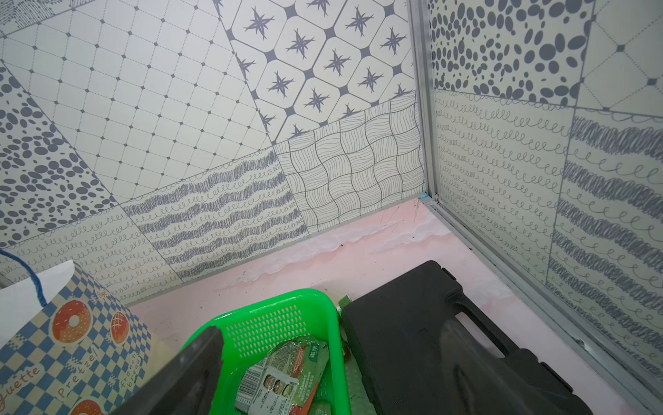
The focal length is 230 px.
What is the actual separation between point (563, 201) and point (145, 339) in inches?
26.91

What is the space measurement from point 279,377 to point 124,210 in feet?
1.81

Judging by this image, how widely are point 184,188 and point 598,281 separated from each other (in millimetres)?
807

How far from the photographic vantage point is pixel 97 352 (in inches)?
11.41

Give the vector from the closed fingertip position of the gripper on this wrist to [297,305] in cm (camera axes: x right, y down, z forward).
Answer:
(-5.2, 11.1, 29.7)

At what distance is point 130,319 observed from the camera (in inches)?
14.74

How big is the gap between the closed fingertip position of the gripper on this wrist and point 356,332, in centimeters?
28.2

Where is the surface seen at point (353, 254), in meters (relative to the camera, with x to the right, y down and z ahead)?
(0.061, 0.117, 0.572)

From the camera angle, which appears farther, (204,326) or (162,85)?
(162,85)

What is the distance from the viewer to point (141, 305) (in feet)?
2.19

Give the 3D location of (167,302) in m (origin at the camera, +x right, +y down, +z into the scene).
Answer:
(-0.448, 0.259, 0.644)

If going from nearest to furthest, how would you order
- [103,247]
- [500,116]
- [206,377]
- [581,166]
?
[206,377] < [581,166] < [500,116] < [103,247]

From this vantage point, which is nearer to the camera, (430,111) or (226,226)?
(430,111)

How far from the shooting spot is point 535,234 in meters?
0.41

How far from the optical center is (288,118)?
563 millimetres

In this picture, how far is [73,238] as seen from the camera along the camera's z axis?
60.4 centimetres

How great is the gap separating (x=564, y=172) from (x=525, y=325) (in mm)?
212

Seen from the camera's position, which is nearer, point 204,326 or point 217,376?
point 217,376

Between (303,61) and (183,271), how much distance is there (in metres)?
0.65

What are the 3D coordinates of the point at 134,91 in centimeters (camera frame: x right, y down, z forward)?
(-41.2, -22.0, 49.0)

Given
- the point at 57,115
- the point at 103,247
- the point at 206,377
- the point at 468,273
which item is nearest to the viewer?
the point at 206,377

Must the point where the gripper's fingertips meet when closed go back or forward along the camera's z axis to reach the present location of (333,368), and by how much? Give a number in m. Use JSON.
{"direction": "forward", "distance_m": 0.187}

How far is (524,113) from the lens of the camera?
0.35 meters

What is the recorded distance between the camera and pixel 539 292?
1.359ft

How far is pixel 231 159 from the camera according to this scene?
58.2cm

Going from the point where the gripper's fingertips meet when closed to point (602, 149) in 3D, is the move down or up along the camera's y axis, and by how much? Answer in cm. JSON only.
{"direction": "up", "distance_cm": 10.8}

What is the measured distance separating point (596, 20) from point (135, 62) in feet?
2.34
